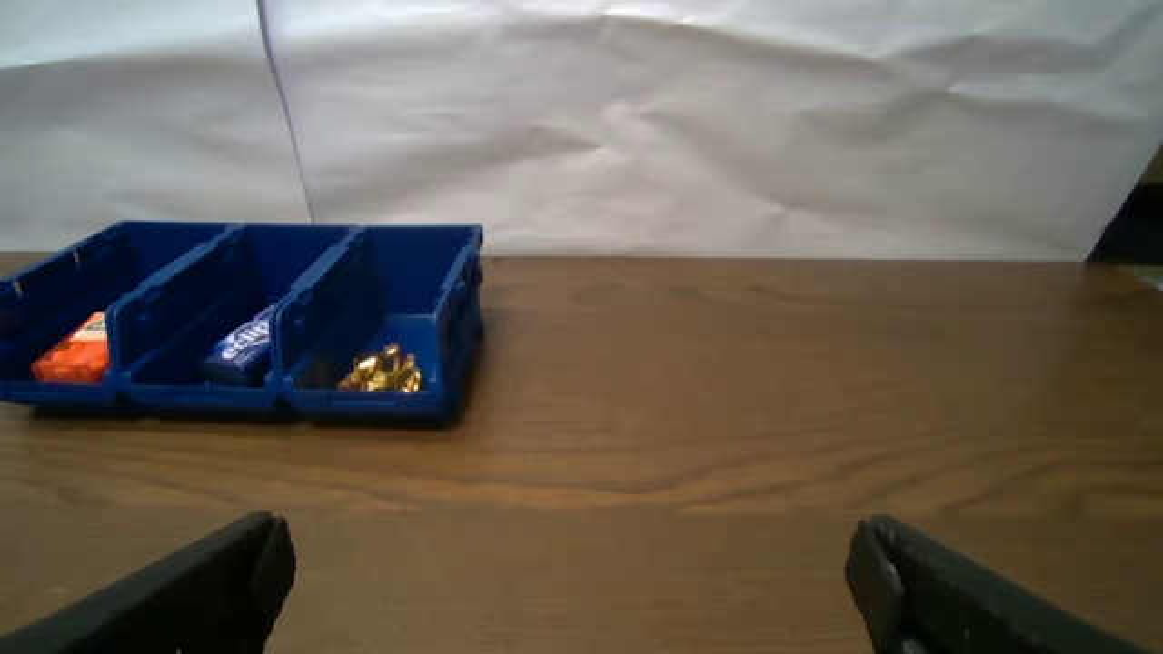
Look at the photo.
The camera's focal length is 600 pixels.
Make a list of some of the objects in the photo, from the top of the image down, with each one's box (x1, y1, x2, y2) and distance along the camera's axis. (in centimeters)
1. blue plastic bin: [0, 222, 227, 405]; 39.6 cm
2. blue plastic bin: [274, 225, 483, 420]; 49.7 cm
3. blue plastic bin: [109, 225, 353, 411]; 38.5 cm
4. blue snack package: [202, 305, 274, 385]; 37.6 cm
5. orange snack package: [33, 312, 109, 383]; 37.8 cm
6. gold wrapped candy: [336, 343, 423, 392]; 41.5 cm

